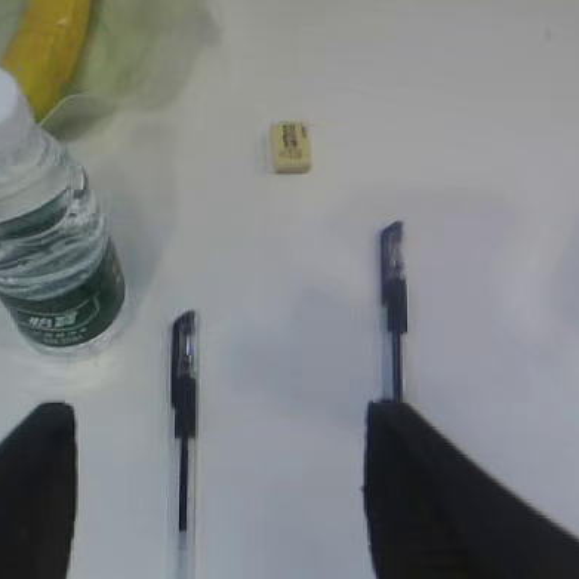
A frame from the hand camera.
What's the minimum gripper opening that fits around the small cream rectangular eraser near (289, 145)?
roughly 0.024 meters

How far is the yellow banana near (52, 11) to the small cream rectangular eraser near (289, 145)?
roughly 0.174 meters

